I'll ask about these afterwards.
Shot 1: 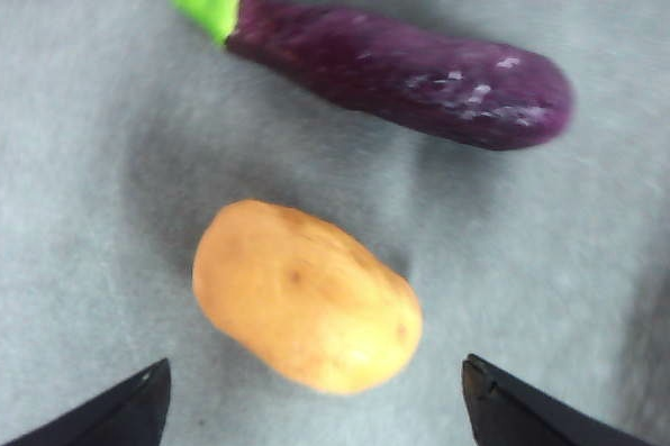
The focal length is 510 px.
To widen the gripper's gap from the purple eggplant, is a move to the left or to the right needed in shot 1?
left
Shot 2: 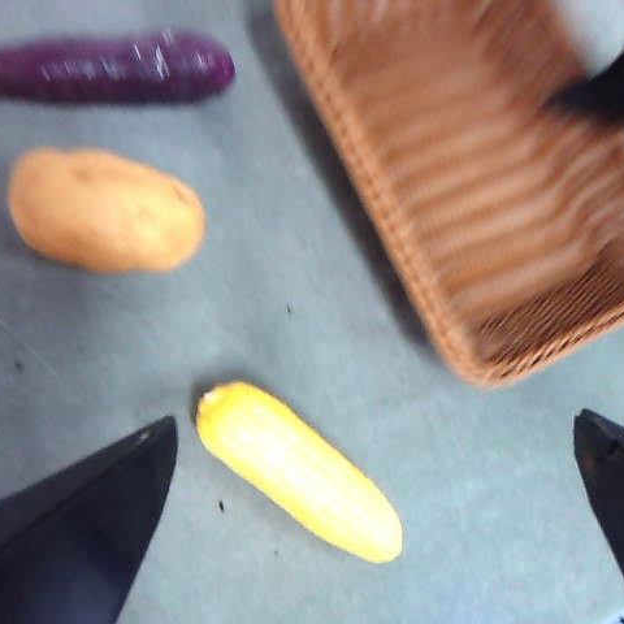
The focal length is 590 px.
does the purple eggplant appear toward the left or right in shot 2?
left
